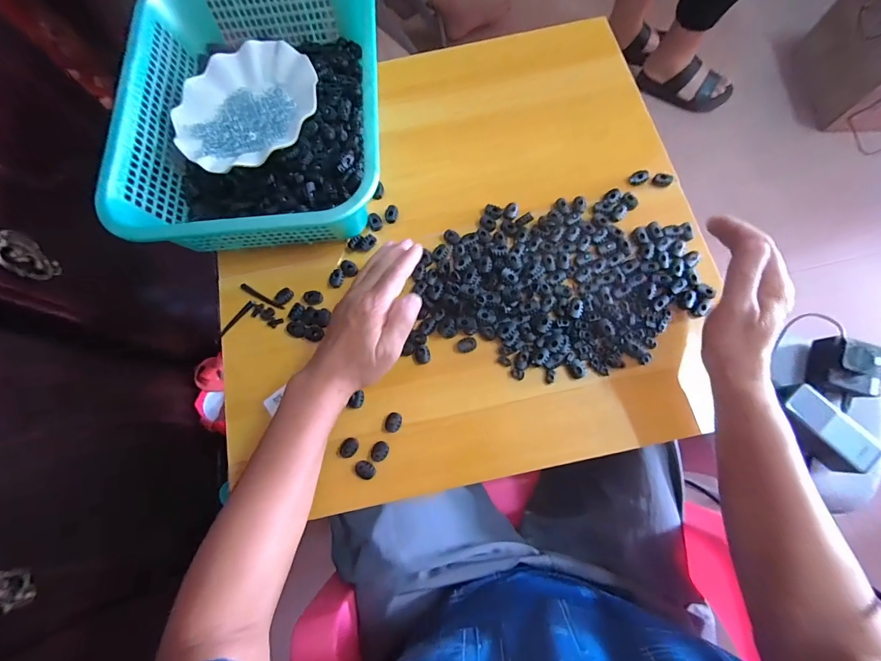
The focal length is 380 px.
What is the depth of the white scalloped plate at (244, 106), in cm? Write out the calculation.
Edges: (172, 109), (316, 108)
Actual span ≈ 18.0 cm
Apparent span = √((316 − 172)² + (109 − 108)²) = 144 px
Depth = focal length × actual span ÷ apparent span = 380 × 18.0 ÷ 144 = 47.5 cm
